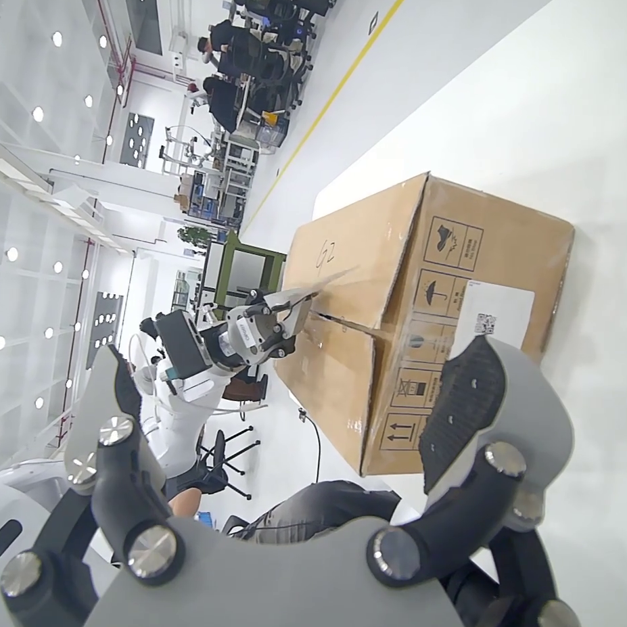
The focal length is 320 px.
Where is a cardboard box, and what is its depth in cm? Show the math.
Pixel: (444, 262)
Endpoints: (361, 472), (454, 184)
Apparent size = √((454 − 361)² + (472 − 184)²) = 303 px
Real size ≈ 24.4 cm
Distance = focal length × real size ÷ apparent size = 320 × 24.4 ÷ 303 = 25.8 cm
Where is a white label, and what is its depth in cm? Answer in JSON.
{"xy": [498, 312], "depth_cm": 26.6}
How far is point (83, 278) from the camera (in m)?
6.570
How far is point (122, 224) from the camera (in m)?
6.303
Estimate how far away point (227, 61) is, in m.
3.704
